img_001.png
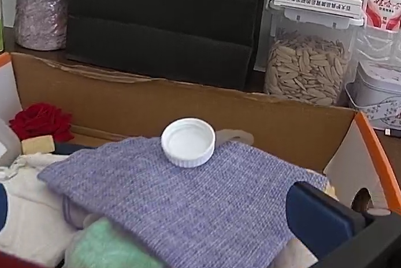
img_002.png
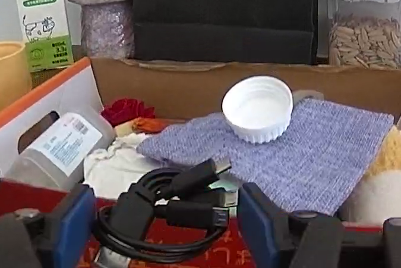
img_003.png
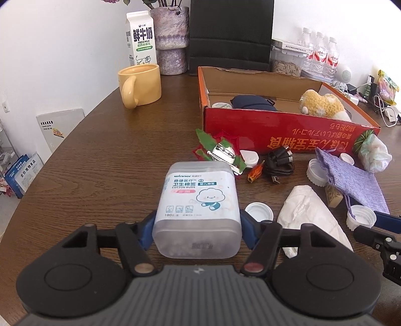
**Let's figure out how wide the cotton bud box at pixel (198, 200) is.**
~2.3 inches

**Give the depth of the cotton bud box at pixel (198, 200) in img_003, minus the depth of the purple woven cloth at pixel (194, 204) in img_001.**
-3.1 inches

